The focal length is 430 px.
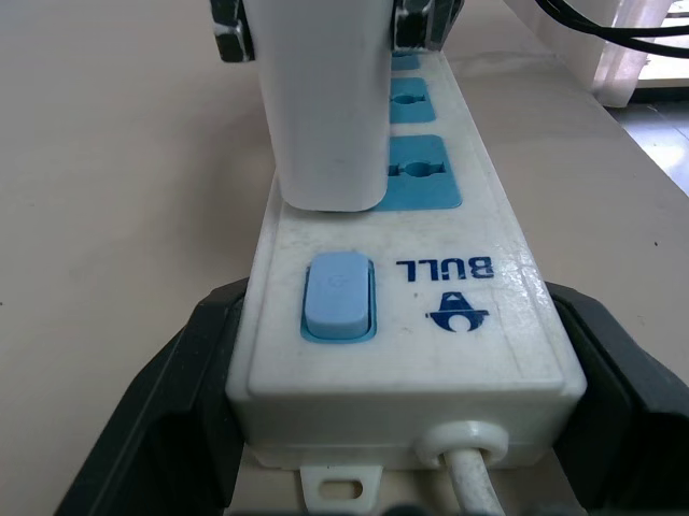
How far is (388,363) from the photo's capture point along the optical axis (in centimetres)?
6.8

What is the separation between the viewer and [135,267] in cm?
12.3

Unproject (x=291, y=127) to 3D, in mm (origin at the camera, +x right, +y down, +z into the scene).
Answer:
(-9, -22, 72)

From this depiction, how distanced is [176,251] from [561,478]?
0.113 meters

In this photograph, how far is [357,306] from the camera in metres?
0.071

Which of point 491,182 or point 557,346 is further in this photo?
point 491,182

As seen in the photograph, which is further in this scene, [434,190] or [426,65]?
[426,65]

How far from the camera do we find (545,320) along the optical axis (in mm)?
71

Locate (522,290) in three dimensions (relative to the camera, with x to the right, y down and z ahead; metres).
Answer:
(0.031, 0.006, 0.075)

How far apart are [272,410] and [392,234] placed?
4.1cm

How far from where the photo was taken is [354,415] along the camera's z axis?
6.9cm

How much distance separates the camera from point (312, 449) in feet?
0.253

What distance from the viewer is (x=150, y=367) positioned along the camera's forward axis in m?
0.066

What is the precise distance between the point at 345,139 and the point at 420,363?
0.040m

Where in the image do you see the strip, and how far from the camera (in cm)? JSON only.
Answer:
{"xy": [398, 311], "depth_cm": 7.5}

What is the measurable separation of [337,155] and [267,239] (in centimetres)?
2.4

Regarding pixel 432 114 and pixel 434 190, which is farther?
pixel 432 114

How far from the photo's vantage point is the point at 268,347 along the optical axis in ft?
0.229
